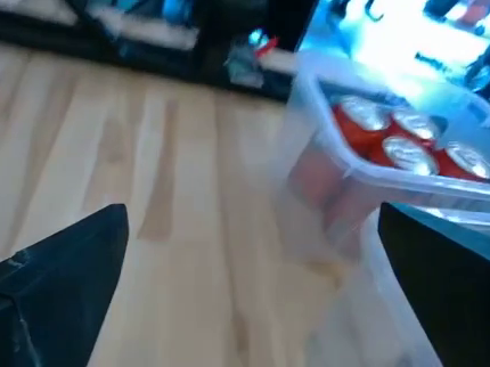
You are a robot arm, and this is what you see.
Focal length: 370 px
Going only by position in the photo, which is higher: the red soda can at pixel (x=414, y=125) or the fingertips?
the red soda can at pixel (x=414, y=125)
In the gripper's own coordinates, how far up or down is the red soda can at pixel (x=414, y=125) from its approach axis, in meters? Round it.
down: 0.05 m
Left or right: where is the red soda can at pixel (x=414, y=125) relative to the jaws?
right
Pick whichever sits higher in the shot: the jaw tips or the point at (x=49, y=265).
the jaw tips
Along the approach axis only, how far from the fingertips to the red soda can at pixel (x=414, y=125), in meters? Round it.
0.28 m
